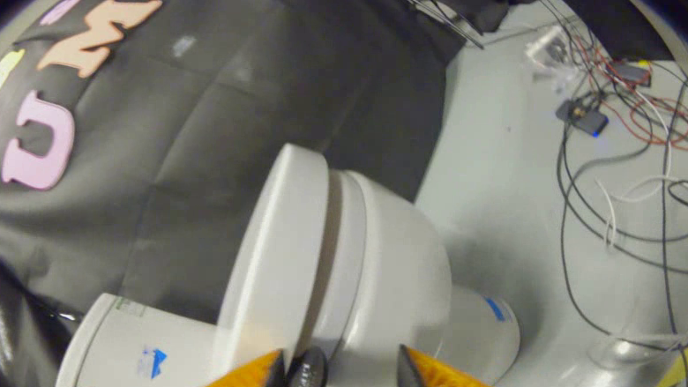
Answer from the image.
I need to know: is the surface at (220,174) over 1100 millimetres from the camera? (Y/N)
N.
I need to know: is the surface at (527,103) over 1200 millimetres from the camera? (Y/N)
N.
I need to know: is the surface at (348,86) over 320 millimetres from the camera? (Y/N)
Y.
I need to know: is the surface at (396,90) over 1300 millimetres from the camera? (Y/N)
N.
